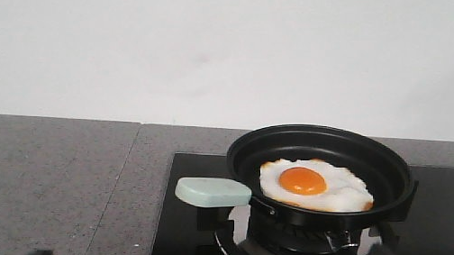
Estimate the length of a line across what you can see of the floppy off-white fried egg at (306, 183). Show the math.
Actual size ≈ 9.6 cm
Opposite edges: (259, 180), (366, 188)
Size in pixels = √((366 − 259)² + (188 − 180)²) = 107 px
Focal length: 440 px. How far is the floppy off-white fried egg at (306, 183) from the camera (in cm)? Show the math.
Depth = focal length × actual size / size in pixels = 440 × 9.6 / 107 = 39.5 cm
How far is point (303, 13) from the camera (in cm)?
58.8
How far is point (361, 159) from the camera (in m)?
0.452
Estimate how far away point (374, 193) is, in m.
0.415
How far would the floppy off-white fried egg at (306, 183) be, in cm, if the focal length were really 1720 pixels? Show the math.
Depth = focal length × actual size / size in pixels = 1720 × 9.6 / 107 = 154.3 cm
